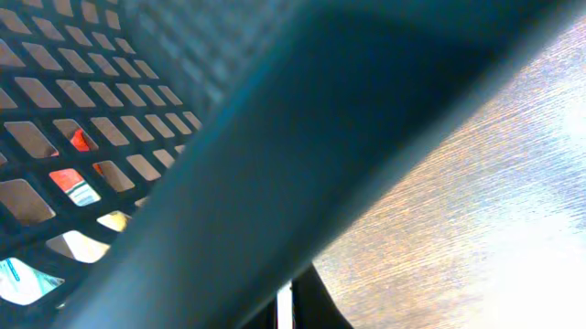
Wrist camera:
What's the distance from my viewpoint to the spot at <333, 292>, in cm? Somewhere near 32.2 centimetres.
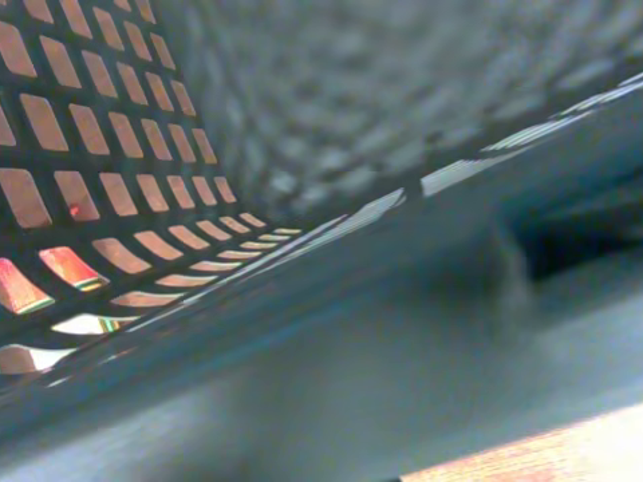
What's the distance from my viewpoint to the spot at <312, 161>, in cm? Somewhere near 29.0 centimetres.
